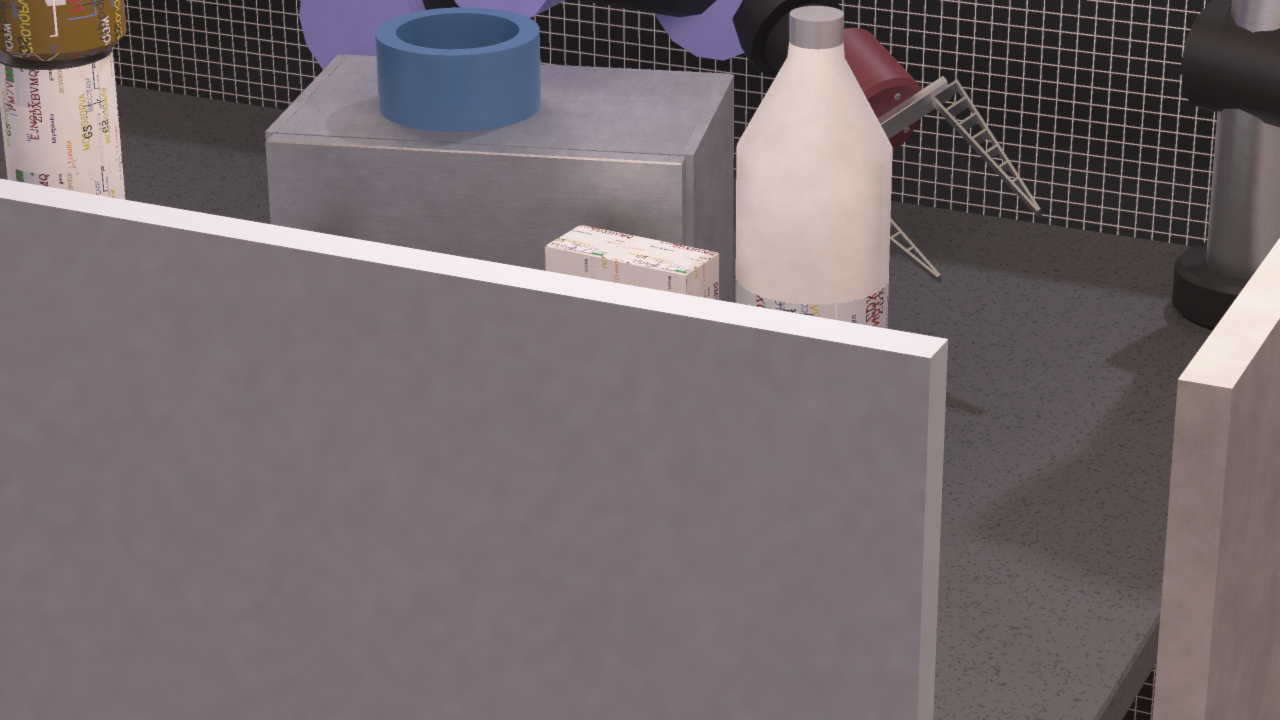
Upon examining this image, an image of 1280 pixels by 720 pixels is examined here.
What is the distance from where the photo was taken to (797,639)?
1143 millimetres

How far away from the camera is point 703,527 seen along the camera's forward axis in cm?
114.3

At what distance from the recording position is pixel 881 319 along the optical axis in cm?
161.3

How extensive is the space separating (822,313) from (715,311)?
479 mm

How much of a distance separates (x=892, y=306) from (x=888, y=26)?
14.08 inches

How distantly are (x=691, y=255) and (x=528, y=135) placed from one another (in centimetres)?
15.3

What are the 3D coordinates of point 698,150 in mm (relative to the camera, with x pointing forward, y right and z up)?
(1678, 35, 125)

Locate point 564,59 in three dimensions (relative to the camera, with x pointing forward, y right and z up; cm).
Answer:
(239.9, -6.4, 25.5)

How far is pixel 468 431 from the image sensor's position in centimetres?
117.6

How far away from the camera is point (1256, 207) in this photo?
1.913 meters

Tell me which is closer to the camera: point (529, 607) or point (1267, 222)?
point (529, 607)

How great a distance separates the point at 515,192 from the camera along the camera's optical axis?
167.6 centimetres

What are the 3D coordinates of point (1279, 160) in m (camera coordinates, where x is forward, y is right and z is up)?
(1.901, 0.431, 0.134)

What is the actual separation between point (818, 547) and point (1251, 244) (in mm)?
887

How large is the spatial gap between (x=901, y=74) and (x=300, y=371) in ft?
2.550

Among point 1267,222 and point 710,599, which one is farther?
point 1267,222

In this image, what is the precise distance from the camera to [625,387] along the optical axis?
113.4 cm

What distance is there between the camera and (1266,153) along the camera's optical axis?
1.898 m

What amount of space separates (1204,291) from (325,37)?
631mm

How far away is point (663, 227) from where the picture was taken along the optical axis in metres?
1.667
